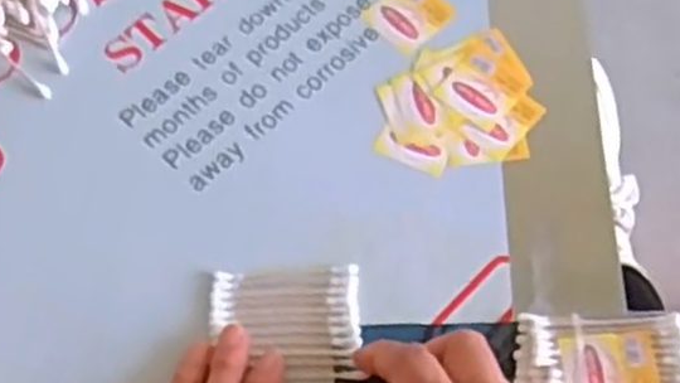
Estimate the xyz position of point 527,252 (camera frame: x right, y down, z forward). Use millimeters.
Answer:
(96, 31, 489)

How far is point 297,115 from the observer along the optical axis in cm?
53.3

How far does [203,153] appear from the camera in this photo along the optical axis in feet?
1.716

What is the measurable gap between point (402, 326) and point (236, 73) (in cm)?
17.5

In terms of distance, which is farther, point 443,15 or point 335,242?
point 443,15

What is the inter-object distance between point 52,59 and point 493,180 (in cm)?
25.6

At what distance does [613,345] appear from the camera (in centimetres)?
45.2

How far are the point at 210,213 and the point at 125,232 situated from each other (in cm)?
4.6

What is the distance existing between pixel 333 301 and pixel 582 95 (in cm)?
18.5

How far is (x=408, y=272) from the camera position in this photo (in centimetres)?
48.9

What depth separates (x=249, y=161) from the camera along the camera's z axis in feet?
1.710

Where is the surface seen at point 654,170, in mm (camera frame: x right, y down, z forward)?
(344, -23, 1039)

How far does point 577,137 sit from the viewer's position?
0.524 m

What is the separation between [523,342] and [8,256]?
0.267m

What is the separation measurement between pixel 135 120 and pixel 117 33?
60 millimetres

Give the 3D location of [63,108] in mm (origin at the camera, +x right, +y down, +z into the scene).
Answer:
(-152, -45, 535)

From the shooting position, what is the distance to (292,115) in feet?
1.749

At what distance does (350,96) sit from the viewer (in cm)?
53.7

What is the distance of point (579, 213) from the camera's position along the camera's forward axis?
50.3 centimetres
